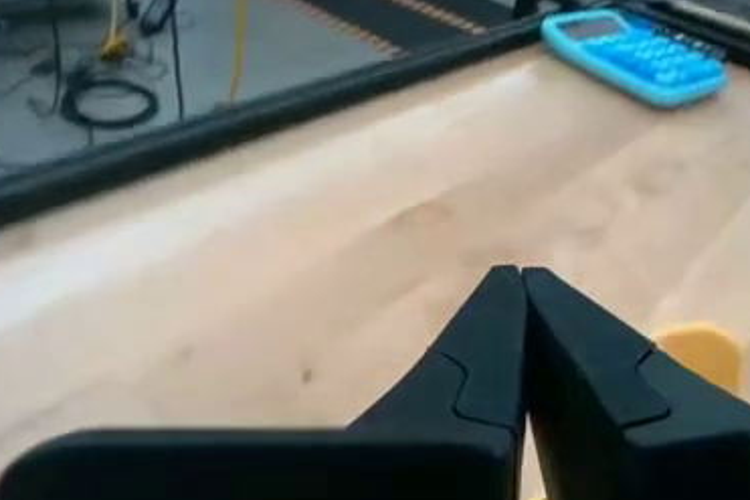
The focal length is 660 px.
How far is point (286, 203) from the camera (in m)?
0.37
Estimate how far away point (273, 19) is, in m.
2.85
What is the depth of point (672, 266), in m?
0.37
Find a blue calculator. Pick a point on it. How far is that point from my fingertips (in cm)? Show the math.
Where the fingertips would meet: pixel (522, 303), depth ≈ 11.0 cm
Blue calculator: pixel (651, 61), depth ≈ 57.5 cm
Forward = object depth − fingertip depth = 57.5 − 11.0 = 46.5 cm
Right of the fingertips ≈ 15.7 cm
Down from the fingertips ≈ -13.1 cm
Total distance = √(forward² + right² + down²) = √(46.5² + 15.7² + (-13.1)²) = 50.8 cm
